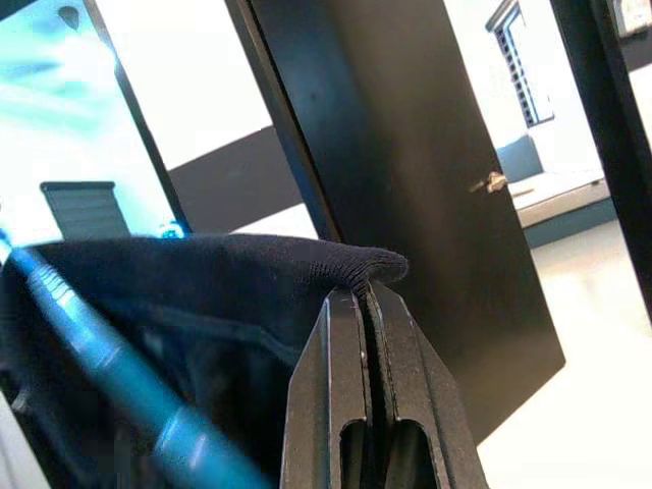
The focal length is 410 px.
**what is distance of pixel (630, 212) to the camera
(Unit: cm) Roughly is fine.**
98 centimeters.

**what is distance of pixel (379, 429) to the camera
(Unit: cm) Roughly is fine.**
6 centimeters.

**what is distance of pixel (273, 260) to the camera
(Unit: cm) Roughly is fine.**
12 centimeters.

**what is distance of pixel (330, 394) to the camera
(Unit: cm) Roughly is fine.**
7 centimeters.

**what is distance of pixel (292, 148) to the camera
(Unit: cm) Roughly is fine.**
100 centimeters.

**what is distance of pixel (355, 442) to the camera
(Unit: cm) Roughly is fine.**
6 centimeters.

